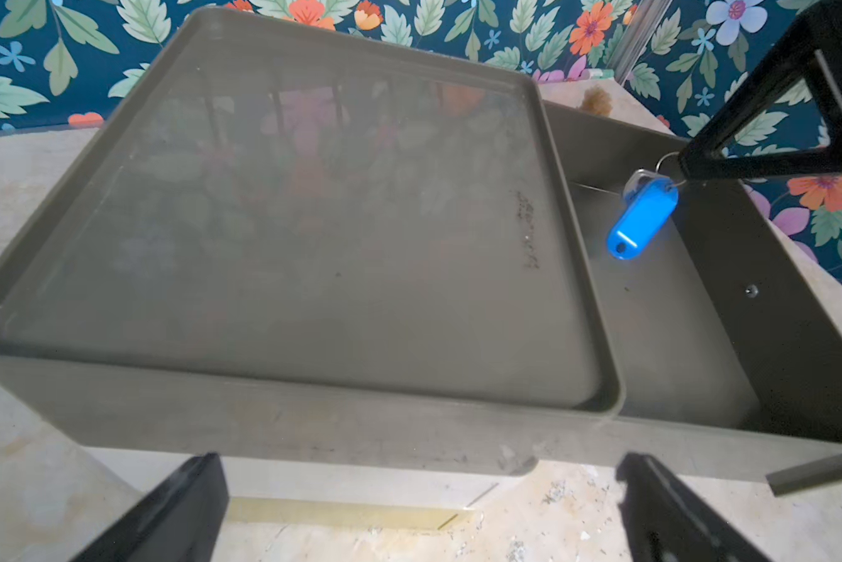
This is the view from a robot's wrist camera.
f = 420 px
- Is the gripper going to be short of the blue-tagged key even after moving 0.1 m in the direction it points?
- Yes
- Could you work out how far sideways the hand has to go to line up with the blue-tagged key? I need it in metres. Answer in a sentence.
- Measured sideways from the fingers, the position of the blue-tagged key is 0.127 m right.
